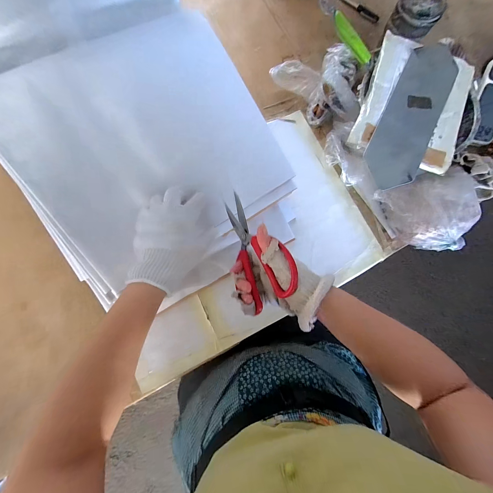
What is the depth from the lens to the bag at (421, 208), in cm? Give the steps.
Opposite edges: (388, 224), (479, 199)
Physical size parallel to the image plane: about 17.8 cm
Size in pixels = sqrt((479 - 388)^2 + (224 - 199)^2) = 94 px
Focal length: about 230 px
Distance = focal length * physical size / size in pixels = 230 * 17.8 / 94 = 43.6 cm
